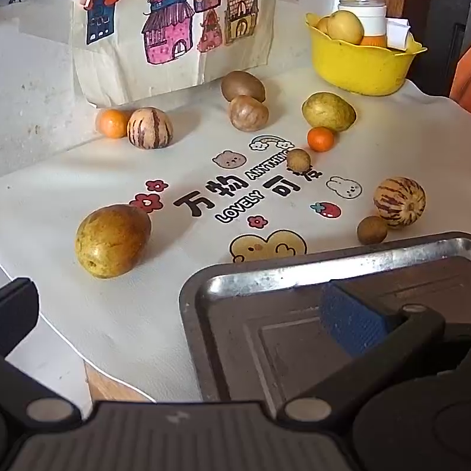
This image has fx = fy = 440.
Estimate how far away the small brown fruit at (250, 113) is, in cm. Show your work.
Actual size ≈ 5.1 cm
Endpoints: (228, 113), (268, 113)
Apparent size = 268 - 228 = 40 px
Distance from the camera = focal length · actual size / apparent size = 440 · 5.1 / 40 = 56.1 cm
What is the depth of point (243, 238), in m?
0.39
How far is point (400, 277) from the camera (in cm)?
33.9
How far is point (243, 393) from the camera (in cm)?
25.5
